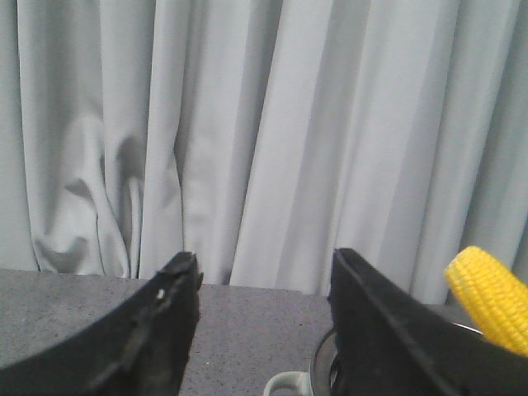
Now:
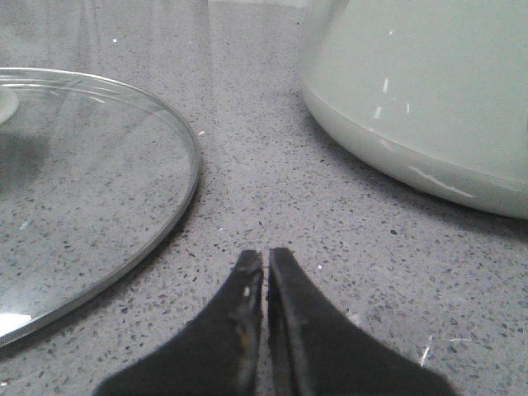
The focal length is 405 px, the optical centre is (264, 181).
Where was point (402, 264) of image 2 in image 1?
out of view
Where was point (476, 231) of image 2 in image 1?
out of view
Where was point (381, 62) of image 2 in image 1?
out of view
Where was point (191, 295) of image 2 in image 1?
out of view
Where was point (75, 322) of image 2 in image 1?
out of view
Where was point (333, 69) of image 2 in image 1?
out of view
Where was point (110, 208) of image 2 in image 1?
out of view
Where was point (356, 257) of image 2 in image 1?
out of view
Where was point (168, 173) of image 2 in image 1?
out of view
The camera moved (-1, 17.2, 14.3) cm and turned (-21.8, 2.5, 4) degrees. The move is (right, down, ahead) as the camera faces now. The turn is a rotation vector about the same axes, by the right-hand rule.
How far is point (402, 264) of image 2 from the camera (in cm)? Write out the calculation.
Match in image 1: out of view, so can't triangulate
Depth ≈ 18.7 cm
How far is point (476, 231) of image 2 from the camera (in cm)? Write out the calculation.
Match in image 1: out of view, so can't triangulate
Depth ≈ 21.1 cm
